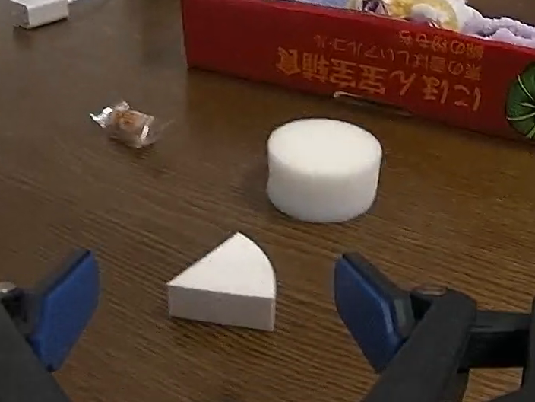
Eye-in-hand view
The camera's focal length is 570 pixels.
The white cylinder near (324, 165) is roughly six centimetres across.
